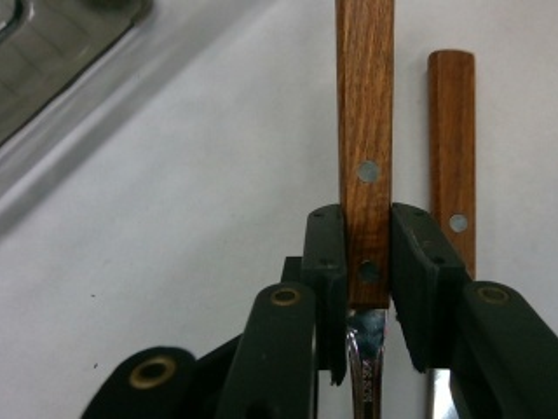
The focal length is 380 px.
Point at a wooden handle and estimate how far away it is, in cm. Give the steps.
Position in the image: (363, 91)
Edges: (340, 154), (389, 154)
Size in the image = 389 − 340 = 49 px
True size ≈ 1.1 cm
Depth = focal length × true size / size in the image = 380 × 1.1 / 49 = 8.5 cm
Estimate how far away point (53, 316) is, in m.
0.123
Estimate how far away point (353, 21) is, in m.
0.086
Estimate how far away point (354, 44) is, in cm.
8.6
